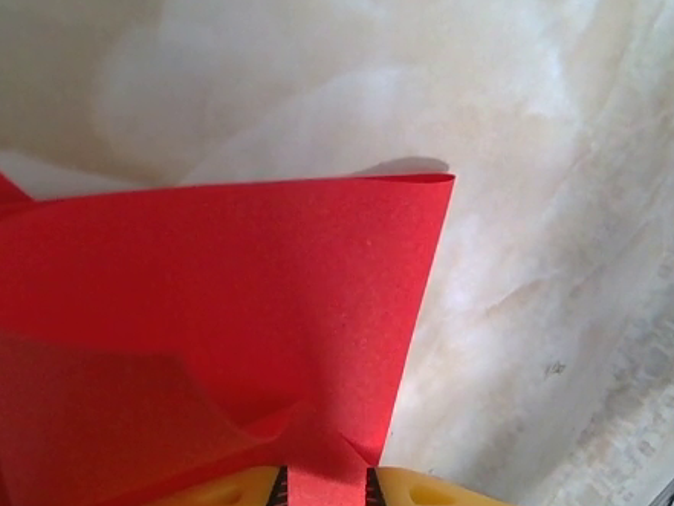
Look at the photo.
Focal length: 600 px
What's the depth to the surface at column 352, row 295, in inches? Around 3.3 in.
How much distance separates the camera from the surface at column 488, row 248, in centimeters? Around 11.1 cm.
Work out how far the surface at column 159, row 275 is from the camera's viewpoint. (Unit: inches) Around 2.4 in.
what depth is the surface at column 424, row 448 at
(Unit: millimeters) Around 127 mm.
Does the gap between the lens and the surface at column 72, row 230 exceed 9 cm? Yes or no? No.
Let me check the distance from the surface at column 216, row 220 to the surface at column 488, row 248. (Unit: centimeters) Around 6.2 cm.
